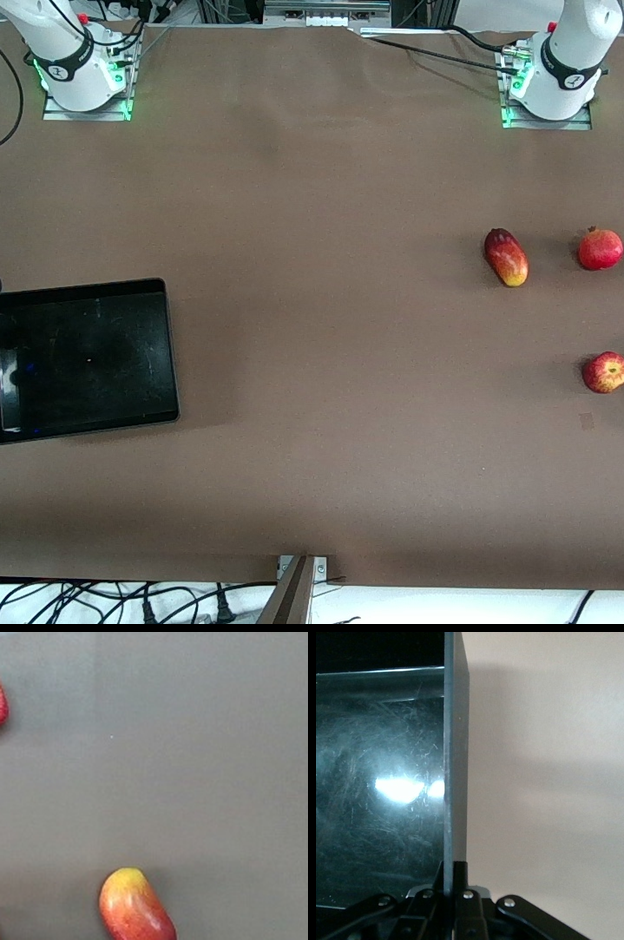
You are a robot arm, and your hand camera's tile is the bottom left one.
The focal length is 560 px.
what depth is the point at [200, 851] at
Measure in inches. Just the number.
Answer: 24.4
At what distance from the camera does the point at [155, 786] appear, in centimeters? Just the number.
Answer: 60.5
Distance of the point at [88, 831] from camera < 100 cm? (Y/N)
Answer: Y
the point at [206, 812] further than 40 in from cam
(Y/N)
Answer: N
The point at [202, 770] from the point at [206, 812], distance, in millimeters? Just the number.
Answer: 45
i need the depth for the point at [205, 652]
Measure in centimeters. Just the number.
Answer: 60.4
